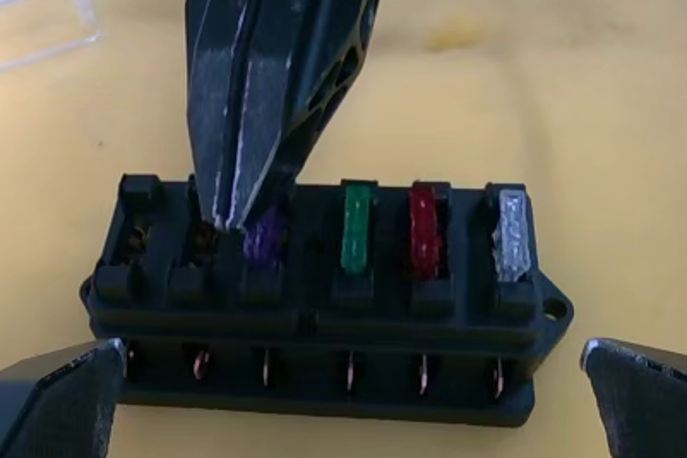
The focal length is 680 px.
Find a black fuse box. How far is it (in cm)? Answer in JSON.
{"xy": [297, 335], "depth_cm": 13.0}
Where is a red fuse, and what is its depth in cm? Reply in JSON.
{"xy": [422, 198], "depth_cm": 13.0}
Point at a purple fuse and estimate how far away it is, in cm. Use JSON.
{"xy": [262, 244], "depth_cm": 12.8}
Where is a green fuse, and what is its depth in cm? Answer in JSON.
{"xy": [357, 196], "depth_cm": 13.0}
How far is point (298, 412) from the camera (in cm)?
14.2
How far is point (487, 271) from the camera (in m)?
0.131
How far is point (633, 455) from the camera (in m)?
0.088
